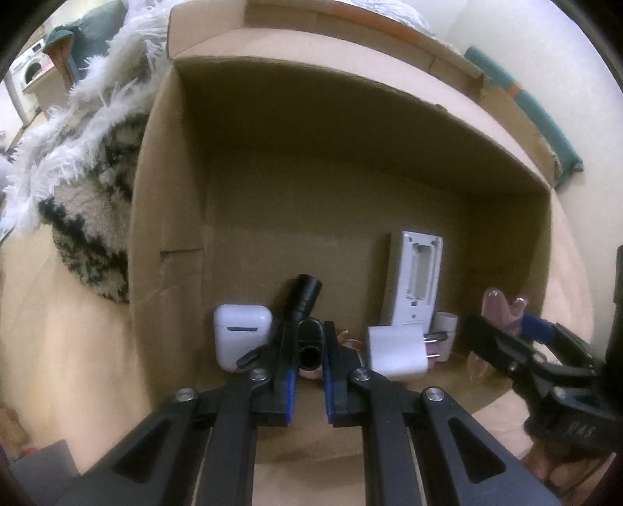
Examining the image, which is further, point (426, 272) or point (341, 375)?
point (426, 272)

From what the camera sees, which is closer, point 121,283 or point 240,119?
point 240,119

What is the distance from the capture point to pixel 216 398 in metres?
0.07

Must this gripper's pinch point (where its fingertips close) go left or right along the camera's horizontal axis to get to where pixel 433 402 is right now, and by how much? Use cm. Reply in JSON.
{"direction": "right", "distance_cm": 4.0}

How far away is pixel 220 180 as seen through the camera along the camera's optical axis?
16.5 cm

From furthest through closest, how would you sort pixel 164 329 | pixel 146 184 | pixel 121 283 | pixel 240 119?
1. pixel 121 283
2. pixel 240 119
3. pixel 164 329
4. pixel 146 184

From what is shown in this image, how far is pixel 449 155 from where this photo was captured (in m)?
0.13

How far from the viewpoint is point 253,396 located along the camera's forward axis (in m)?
0.07

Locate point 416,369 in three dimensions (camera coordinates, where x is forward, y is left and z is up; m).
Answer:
(0.146, -0.076, -0.074)

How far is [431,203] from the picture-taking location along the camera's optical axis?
202 millimetres

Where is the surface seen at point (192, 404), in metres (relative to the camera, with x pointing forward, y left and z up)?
(0.061, 0.037, -0.045)

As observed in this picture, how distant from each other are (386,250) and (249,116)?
148 millimetres

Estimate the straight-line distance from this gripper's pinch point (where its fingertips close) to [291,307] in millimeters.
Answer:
39

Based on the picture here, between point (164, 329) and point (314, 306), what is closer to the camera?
point (164, 329)

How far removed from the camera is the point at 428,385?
16.5cm

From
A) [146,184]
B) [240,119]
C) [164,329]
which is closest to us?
[146,184]

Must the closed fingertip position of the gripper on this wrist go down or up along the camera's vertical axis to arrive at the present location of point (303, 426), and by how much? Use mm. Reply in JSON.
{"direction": "down", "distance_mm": 62}

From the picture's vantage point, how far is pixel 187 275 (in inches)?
5.36

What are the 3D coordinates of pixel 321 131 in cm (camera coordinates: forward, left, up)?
(13.2, -0.8, 8.2)

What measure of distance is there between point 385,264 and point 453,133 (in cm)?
12.2

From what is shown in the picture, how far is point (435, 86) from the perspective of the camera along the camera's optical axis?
0.13 m

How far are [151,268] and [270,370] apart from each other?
62 mm

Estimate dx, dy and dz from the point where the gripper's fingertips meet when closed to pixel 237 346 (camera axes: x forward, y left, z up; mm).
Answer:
(29, 51, -24)

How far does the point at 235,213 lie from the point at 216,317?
0.08 meters

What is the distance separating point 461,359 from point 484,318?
0.488ft

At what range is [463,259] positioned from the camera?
21.7 cm
